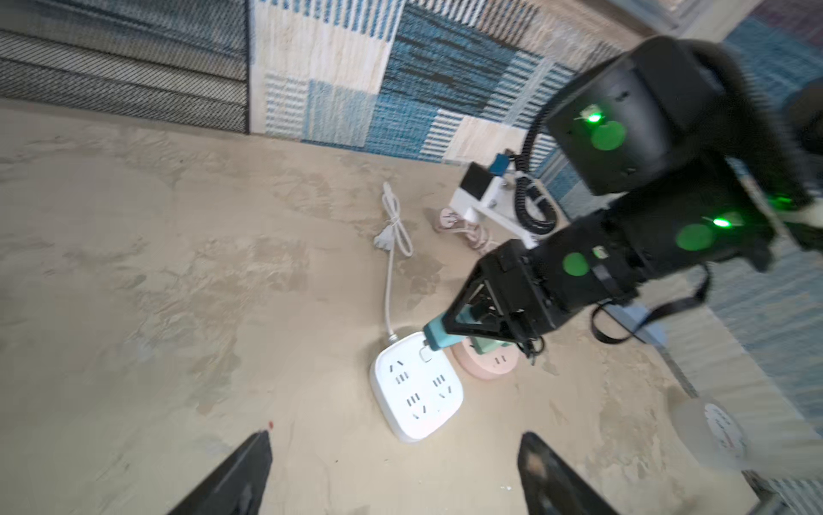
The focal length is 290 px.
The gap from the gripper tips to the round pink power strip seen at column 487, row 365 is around 334 mm.
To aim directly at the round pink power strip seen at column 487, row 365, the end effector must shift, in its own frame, down.
